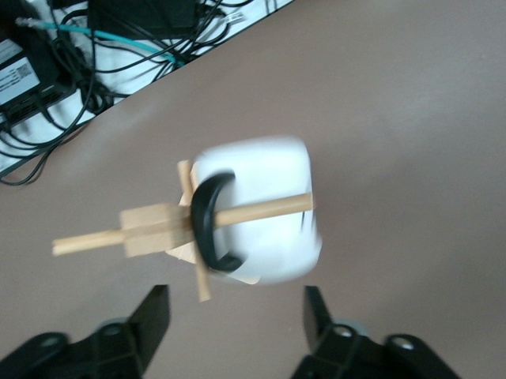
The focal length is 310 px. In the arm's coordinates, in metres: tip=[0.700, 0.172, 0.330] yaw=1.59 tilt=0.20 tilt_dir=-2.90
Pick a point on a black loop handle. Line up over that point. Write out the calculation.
Black loop handle: pixel (204, 199)
Where the gripper would land: (259, 252)
Error right in the picture ≈ -0.019 m
Error up in the picture ≈ 0.060 m
Picture right, in the arm's axes = (cos(yaw), sin(yaw)) = (cos(1.59), sin(1.59)) = (-0.019, 1.000)
Picture up, in the arm's axes = (-sin(yaw), cos(yaw)) = (-1.000, -0.019)
Move = error right × picture right + error up × picture up = -0.019 × (-0.019, 1.000) + 0.060 × (-1.000, -0.019) = (-0.060, -0.020) m
Goal = tip + move = (0.700, 0.172) + (-0.060, -0.020) = (0.640, 0.152) m
Distance to move = √((-0.060)² + (-0.020)²) = 0.063 m
Lined up to begin with (within 0.02 m)? 0.063 ≥ 0.02, so no
